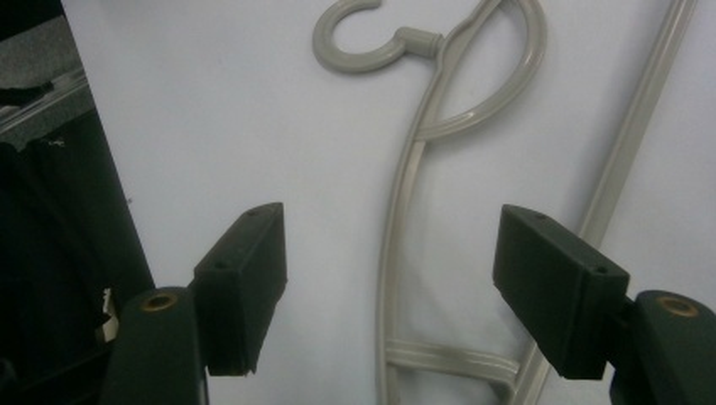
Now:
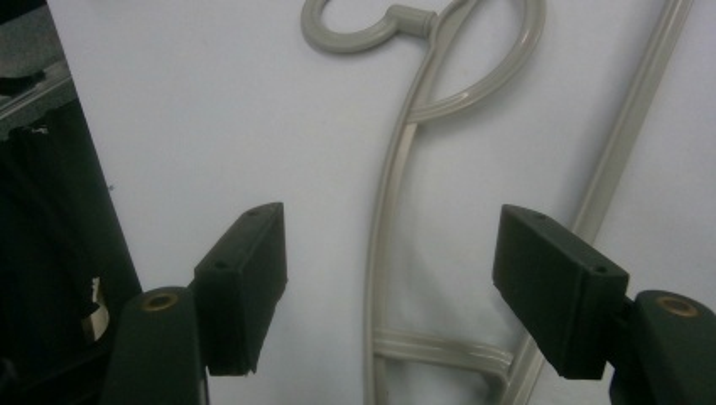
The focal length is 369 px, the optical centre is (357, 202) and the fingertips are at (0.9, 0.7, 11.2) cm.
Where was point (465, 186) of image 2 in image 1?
[471, 201]
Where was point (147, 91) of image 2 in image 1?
[164, 106]
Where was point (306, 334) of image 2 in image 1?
[317, 343]
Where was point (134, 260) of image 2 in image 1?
[150, 267]
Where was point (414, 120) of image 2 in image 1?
[423, 138]
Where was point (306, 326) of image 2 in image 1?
[317, 334]
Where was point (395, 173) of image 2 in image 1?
[404, 188]
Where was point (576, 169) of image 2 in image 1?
[579, 185]
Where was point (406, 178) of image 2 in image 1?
[415, 193]
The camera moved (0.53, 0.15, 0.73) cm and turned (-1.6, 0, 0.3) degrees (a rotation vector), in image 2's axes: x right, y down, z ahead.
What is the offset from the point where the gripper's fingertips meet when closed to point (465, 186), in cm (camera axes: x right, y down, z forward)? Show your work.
In image 1: (471, 201)
Lens distortion: small
Without the rotation = (471, 201) rotated by (1.6, 0, -0.3) degrees = (471, 190)
Parallax in x = 471 - 465 = 6 px, too small to triangulate
Depth ≈ 16.9 cm
Right of the camera = (x - centre x) * depth / focal length = (465 - 357) * 16.9 / 369 = 4.9 cm
Down from the camera = (y - centre y) * depth / focal length = (186 - 202) * 16.9 / 369 = -0.7 cm
Offset = (right, down, depth) - fingertips = (4.9, -0.7, 16.9) - (0.9, 0.7, 11.2) = (4.0, -1.4, 5.7) cm
Would the fingertips close on that exact spot? no
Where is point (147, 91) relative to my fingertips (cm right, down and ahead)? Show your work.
In image 1: (164, 106)
Lens distortion: small
Without the rotation = (164, 106) rotated by (1.6, 0, -0.3) degrees = (162, 96)
Parallax in x = 162 - 147 = 15 px
Pixels from centre = 162 - 357 = -195 px
Depth = (focal length * move right - pixels from centre * move ahead) / parallax = (369 * 0.53 - (-195) * 0.73) / 15 = (195.57 - (-142.35)) / 15 = 337.92 / 15 = 22.5 cm
Right of the camera = (x - centre x) * depth / focal length = (147 - 357) * 22.5 / 369 = -12.8 cm
Down from the camera = (y - centre y) * depth / focal length = (91 - 202) * 22.5 / 369 = -6.8 cm
Offset = (right, down, depth) - fingertips = (-12.8, -6.8, 22.5) - (0.9, 0.7, 11.2) = (-13.7, -7.5, 11.3) cm
Would the fingertips close on that exact spot? no
